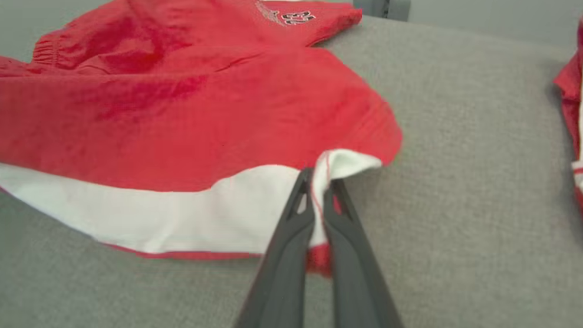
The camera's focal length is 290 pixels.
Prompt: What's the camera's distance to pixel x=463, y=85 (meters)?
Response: About 0.214 m

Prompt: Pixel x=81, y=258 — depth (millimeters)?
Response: About 187 mm

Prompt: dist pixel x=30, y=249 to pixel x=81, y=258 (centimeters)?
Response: About 4.2 cm

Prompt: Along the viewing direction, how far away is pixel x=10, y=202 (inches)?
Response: About 8.6 in

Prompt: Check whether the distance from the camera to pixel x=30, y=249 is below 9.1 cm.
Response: Nope

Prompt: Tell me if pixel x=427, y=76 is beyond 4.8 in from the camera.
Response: Yep

